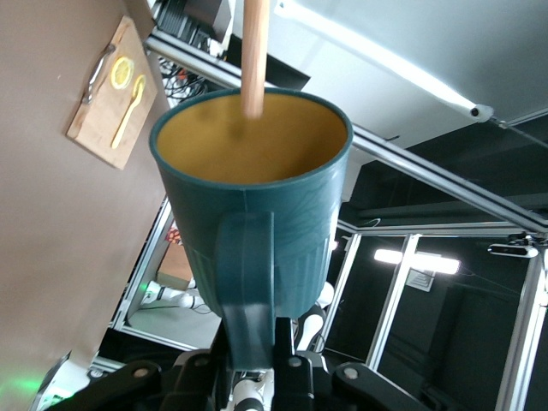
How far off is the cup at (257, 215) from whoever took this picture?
about 11.0 cm
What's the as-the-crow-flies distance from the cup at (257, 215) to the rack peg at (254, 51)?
about 7.0 cm
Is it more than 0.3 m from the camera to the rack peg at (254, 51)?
no
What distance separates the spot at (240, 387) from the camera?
about 124.3 cm
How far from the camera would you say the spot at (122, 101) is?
about 69.2 cm
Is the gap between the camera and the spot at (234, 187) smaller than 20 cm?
yes
